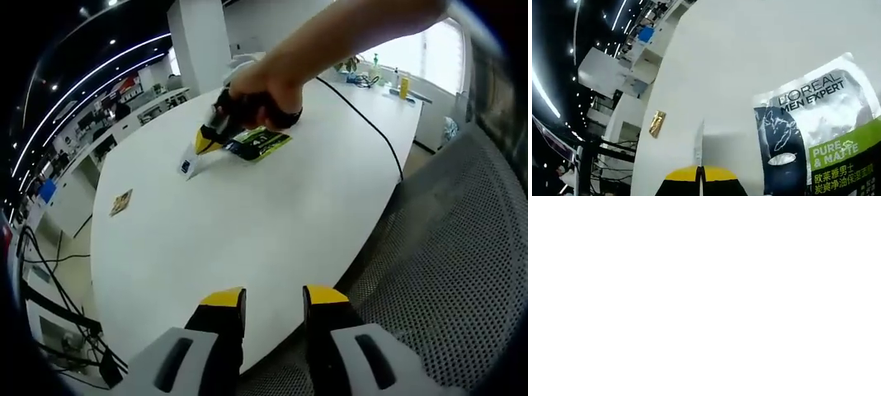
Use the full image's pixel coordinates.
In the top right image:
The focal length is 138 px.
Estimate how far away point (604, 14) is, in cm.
296.1
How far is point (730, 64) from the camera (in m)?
0.197
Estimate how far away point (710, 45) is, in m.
0.268
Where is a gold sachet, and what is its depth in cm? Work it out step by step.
Location: (657, 123)
Opposite edges: (651, 135), (662, 111)
Size in pixels = √((662 − 651)² + (135 − 111)²) = 26 px
Real size ≈ 6.4 cm
Depth = focal length × real size / size in pixels = 138 × 6.4 / 26 = 34.0 cm
